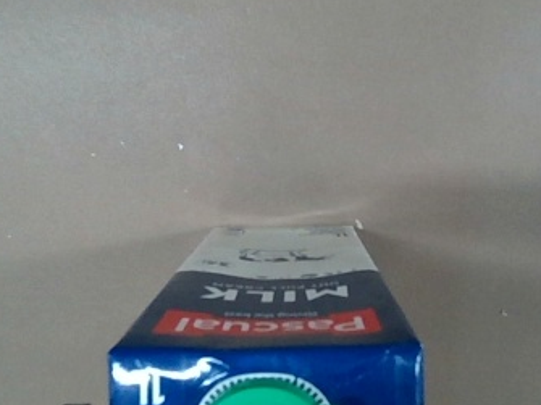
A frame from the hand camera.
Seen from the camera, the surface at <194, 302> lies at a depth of 18.2 centimetres.
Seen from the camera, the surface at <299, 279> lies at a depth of 21.2 centimetres.
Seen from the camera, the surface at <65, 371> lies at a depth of 34.7 centimetres.
